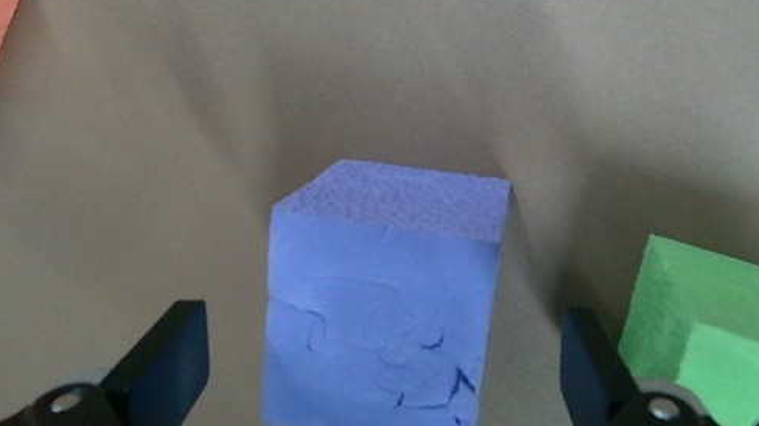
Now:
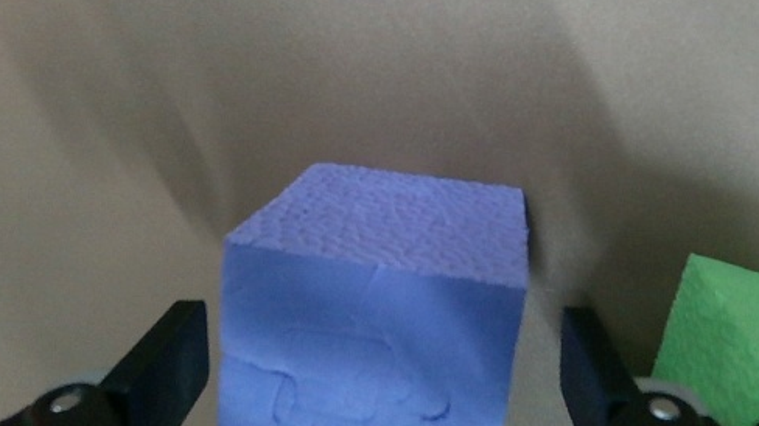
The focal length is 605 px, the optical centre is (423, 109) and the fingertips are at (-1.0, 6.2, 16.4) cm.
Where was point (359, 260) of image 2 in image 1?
[374, 222]
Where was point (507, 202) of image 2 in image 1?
[495, 189]
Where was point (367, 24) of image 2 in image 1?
[383, 46]
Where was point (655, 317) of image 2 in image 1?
[622, 288]
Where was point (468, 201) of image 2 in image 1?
[463, 187]
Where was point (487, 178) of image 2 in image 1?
[481, 171]
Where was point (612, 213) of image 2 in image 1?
[583, 199]
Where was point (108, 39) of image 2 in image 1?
[176, 59]
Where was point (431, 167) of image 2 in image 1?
[435, 163]
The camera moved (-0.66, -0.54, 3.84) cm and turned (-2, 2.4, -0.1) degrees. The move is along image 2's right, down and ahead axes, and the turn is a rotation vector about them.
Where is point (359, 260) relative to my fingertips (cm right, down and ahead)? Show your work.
Match in image 1: (374, 222)
Lens distortion: small
Corrected for the turn = (374, 222) rotated by (2, -2.4, 0.1) degrees = (349, 201)
Disparity in y = 201 - 260 = -59 px
Pixels from centre = 201 - 109 = 92 px
Depth = (focal length · move down - pixels from centre · move ahead) / disparity = (605 · (-0.54) - 92 · 3.84) / (-59) = (-326.7 - 353.28) / (-59) = -679.98 / (-59) = 11.5 cm
Right of the camera = (x - centre x) · depth / focal length = (359 - 423) · 11.5 / 605 = -1.2 cm
Down from the camera = (y - centre y) · depth / focal length = (260 - 109) · 11.5 / 605 = 2.9 cm
Offset = (right, down, depth) - fingertips = (-1.2, 2.9, 11.5) - (-1.0, 6.2, 16.4) = (-0.2, -3.3, -4.9) cm
Would closing now pinch that exact spot? no
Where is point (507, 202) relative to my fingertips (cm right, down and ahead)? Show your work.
Match in image 1: (495, 189)
Lens distortion: small
Corrected for the turn = (495, 189) rotated by (2, -2.4, 0.1) degrees = (469, 167)
Disparity in x = 469 - 507 = -38 px
Pixels from centre = 469 - 423 = 46 px
Depth = (focal length · move right - pixels from centre · move ahead) / disparity = (605 · (-0.66) - 46 · 3.84) / (-38) = (-399.3 - 176.64) / (-38) = -575.94 / (-38) = 15.2 cm
Right of the camera = (x - centre x) · depth / focal length = (507 - 423) · 15.2 / 605 = 2.1 cm
Down from the camera = (y - centre y) · depth / focal length = (202 - 109) · 15.2 / 605 = 2.3 cm
Offset = (right, down, depth) - fingertips = (2.1, 2.3, 15.2) - (-1.0, 6.2, 16.4) = (3.1, -3.9, -1.2) cm
Would closing now pinch that exact spot? no
